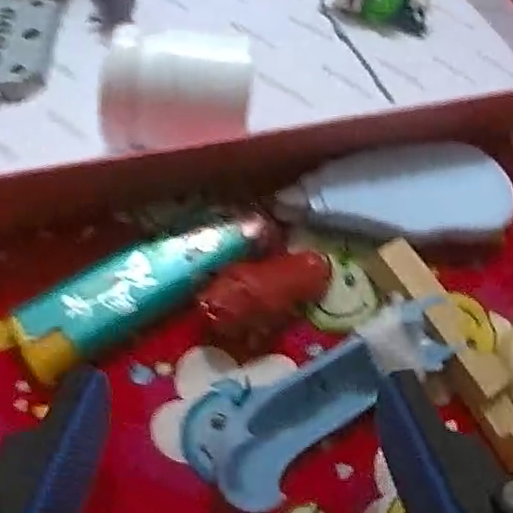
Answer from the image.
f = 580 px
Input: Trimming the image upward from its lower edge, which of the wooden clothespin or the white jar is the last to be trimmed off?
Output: The white jar.
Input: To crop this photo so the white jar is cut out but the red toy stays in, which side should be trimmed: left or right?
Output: Left.
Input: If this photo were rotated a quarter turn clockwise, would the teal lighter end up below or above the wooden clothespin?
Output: Above.
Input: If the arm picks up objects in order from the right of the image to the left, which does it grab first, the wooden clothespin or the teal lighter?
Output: The wooden clothespin.
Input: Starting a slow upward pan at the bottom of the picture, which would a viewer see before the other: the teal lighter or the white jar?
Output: The teal lighter.
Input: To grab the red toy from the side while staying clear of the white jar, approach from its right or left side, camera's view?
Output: Right.
